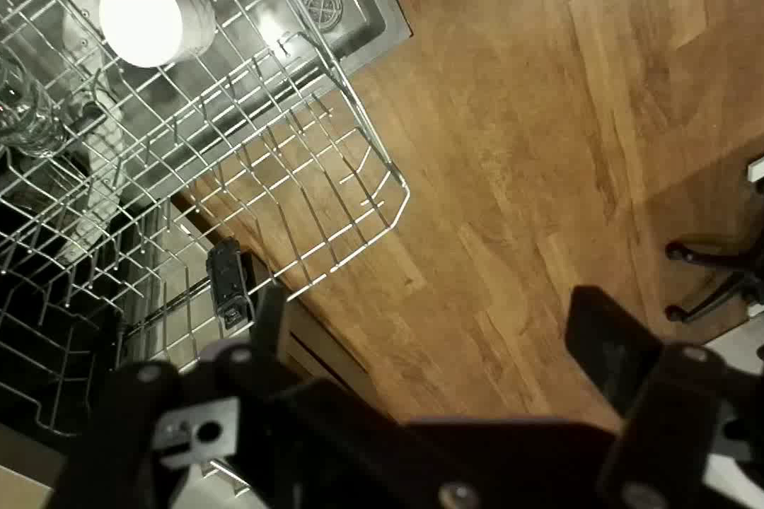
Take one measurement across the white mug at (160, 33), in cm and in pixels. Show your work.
Real size ≈ 11.3 cm
Endpoints: (104, 33), (214, 33)
Size in the image = 214 - 104 = 110 px
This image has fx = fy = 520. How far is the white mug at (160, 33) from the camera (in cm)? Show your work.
Distance = focal length · real size / size in the image = 520 · 11.3 / 110 = 53.4 cm
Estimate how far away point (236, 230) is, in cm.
144.4
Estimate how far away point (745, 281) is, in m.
1.89
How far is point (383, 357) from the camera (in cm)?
192.3
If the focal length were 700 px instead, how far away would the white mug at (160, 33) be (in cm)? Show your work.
Distance = focal length · real size / size in the image = 700 · 11.3 / 110 = 71.9 cm
